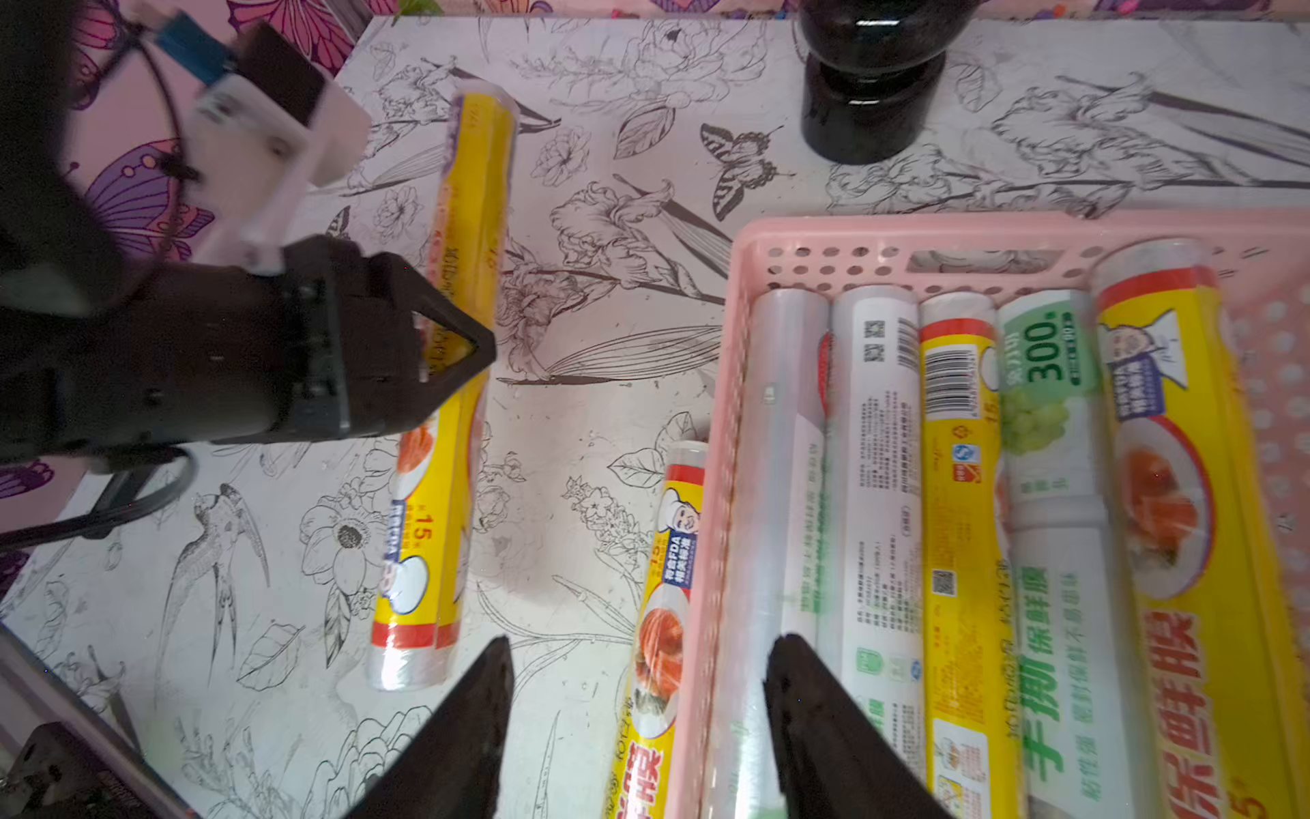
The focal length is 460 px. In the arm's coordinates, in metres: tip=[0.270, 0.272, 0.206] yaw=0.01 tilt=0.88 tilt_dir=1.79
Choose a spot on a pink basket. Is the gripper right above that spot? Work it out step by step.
Pink basket: at (830, 254)
Where the gripper would land: (713, 631)
Gap right in the picture: about 0.076 m
Gap up in the picture: about 0.180 m
Picture right, in the arm's axes = (cos(yaw), sin(yaw)) = (cos(0.01), sin(0.01)) = (1.000, 0.010)
Picture up, in the arm's axes = (-sin(yaw), cos(yaw)) = (-0.010, 1.000)
Move = gap right * picture right + gap up * picture up = 0.076 * (1.000, 0.010) + 0.180 * (-0.010, 1.000) = (0.074, 0.181) m
Goal = tip + move = (0.270, 0.272) + (0.074, 0.181) = (0.344, 0.453) m
Distance to move = sqrt(0.074^2 + 0.181^2) = 0.196 m
Lined up (within 0.02 m)? 0.196 >= 0.02, so no
